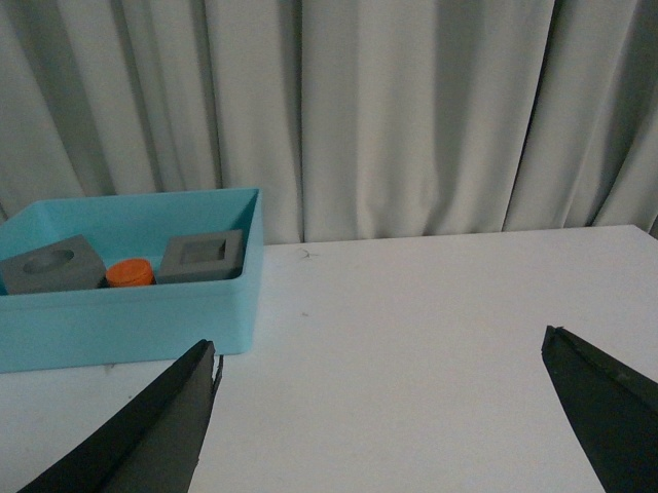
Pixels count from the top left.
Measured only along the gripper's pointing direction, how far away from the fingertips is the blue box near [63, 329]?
Around 23.0 centimetres.
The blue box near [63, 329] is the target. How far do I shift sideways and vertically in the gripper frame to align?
27.1 centimetres to the left, 19.6 centimetres down.
